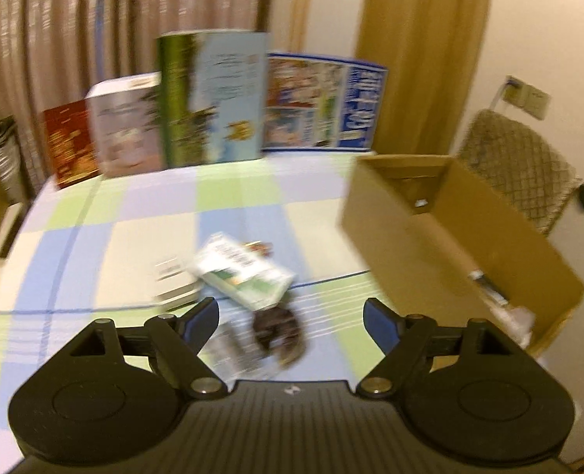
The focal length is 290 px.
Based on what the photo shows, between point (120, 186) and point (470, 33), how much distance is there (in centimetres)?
105.9

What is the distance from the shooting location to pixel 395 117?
768mm

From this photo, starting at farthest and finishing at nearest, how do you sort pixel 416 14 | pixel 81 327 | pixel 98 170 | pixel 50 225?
pixel 416 14 → pixel 98 170 → pixel 50 225 → pixel 81 327

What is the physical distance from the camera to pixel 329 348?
30.8cm

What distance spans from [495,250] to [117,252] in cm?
57.9

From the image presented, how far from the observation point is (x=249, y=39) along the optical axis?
414 mm

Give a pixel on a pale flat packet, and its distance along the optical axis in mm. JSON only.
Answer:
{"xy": [173, 284], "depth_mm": 312}

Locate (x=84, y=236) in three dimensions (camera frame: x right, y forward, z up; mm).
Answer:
(-329, 376, -1)

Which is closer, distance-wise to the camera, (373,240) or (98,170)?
(373,240)

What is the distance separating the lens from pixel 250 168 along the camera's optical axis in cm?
56.9

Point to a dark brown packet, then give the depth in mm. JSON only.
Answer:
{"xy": [278, 333], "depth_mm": 280}

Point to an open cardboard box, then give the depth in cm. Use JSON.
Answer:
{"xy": [451, 238], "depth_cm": 47.4}

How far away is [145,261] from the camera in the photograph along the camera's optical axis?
36.4cm

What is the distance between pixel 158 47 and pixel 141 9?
0.95m

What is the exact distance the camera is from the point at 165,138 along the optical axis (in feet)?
1.60

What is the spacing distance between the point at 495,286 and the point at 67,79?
67.29 inches

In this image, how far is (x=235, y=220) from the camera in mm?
449

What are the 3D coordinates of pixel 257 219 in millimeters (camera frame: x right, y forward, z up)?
(-54, 455, 27)

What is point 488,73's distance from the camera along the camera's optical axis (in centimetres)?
68.4

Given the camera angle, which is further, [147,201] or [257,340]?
[147,201]

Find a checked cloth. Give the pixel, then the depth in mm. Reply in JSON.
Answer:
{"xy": [144, 234], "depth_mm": 400}
